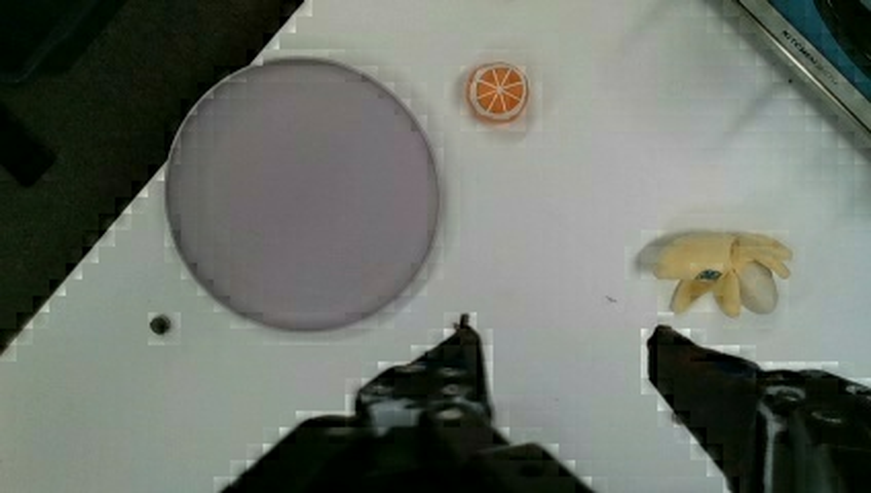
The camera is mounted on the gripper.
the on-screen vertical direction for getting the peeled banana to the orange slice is up
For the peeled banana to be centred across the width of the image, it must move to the left.
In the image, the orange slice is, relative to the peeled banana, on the left.
